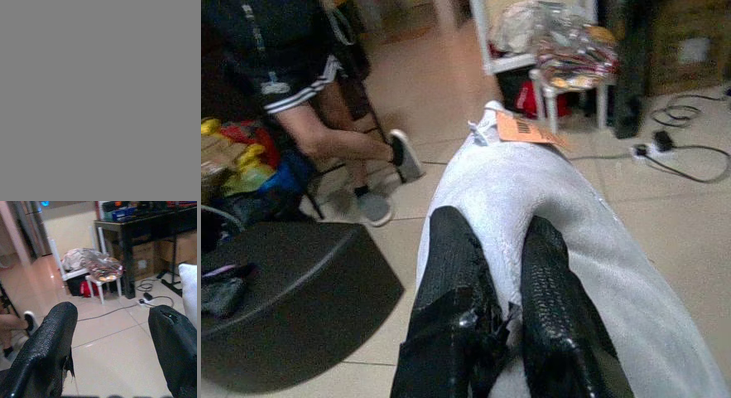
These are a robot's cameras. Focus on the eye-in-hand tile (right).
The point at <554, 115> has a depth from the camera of 133.0 cm.
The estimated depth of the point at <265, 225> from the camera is 99.3 cm.
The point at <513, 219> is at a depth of 7.7 cm.
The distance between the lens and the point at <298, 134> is 103.6 cm.
